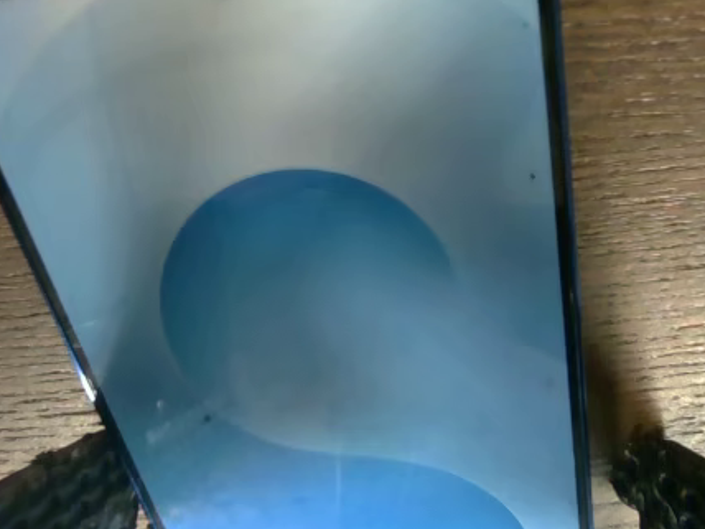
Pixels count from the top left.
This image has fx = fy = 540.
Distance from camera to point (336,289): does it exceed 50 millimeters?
yes

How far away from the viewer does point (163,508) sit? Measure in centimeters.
9.8 centimeters

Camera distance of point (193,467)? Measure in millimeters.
94 millimeters

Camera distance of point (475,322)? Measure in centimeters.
8.2 centimeters

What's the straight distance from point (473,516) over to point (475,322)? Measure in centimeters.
3.8 centimeters

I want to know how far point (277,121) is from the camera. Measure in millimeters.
76 millimeters

